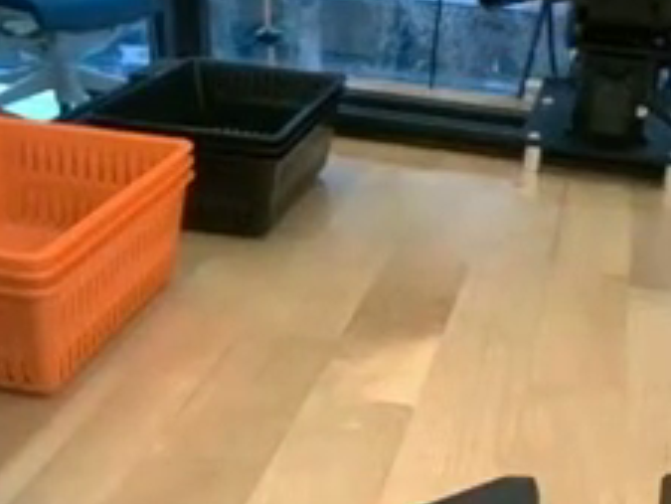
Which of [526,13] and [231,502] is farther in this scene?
[526,13]

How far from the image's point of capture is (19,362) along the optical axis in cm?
43.4

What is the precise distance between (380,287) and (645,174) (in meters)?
0.307

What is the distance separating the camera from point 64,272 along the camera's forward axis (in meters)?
0.429

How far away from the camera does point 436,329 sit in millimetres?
505

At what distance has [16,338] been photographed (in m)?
0.430

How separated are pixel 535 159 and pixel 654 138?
0.098m

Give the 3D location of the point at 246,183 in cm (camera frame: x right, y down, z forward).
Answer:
(-5.0, -3.9, 59.9)

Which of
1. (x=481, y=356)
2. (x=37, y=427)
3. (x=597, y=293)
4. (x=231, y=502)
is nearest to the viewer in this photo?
(x=231, y=502)

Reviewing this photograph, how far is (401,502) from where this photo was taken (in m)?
0.370

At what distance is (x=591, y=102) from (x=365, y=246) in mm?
250

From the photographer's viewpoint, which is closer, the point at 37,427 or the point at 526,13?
the point at 37,427

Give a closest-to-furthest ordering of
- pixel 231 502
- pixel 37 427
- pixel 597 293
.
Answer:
pixel 231 502, pixel 37 427, pixel 597 293

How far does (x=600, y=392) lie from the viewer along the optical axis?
17.62 inches

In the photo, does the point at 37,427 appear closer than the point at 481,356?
Yes

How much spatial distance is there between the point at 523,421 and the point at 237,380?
0.435 ft

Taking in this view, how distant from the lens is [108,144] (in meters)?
0.546

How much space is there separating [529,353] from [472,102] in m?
0.408

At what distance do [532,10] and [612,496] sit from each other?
33.2cm

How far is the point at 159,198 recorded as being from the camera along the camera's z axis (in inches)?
19.99

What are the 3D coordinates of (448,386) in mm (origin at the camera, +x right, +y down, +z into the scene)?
(54, 63, 452)

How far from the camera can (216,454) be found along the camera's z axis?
1.316 ft

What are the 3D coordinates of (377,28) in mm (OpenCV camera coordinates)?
(129, -618, 2784)
